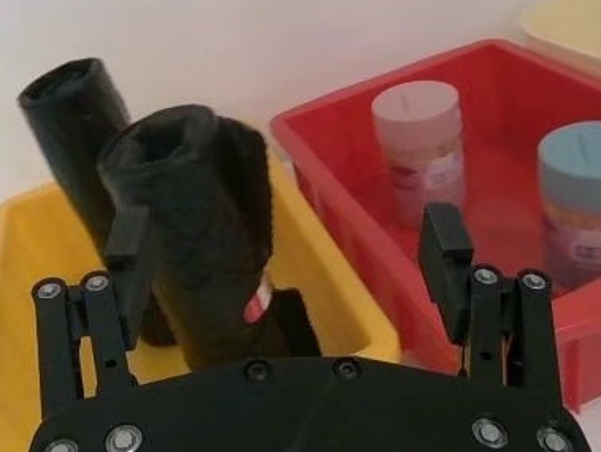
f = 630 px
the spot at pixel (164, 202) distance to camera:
19.6 centimeters
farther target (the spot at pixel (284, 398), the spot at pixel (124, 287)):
the spot at pixel (124, 287)
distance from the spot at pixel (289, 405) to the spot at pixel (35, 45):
37.7 centimeters
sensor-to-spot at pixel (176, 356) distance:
36.1 centimeters
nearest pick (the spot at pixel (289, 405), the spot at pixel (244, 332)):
the spot at pixel (289, 405)
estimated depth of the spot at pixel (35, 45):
41.0 centimeters
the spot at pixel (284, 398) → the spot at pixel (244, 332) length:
12.5 centimeters
